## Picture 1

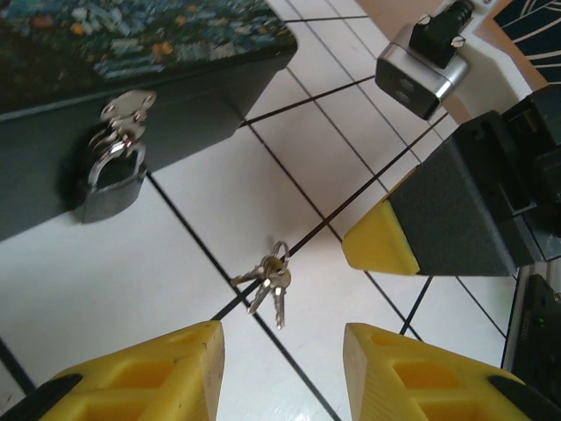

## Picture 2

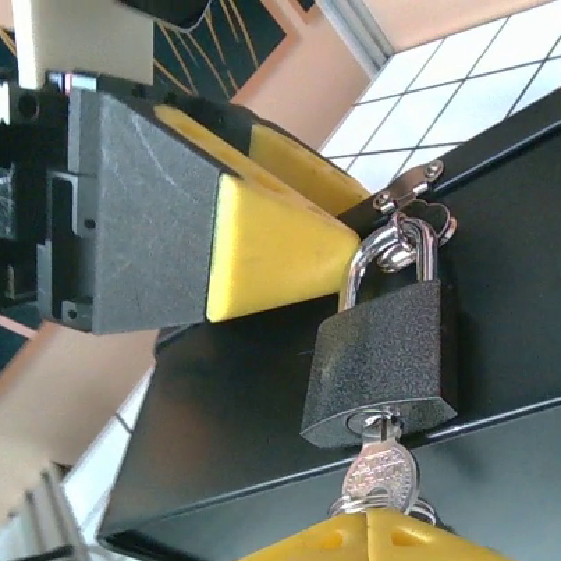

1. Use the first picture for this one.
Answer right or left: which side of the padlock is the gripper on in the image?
right
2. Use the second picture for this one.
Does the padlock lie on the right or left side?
right
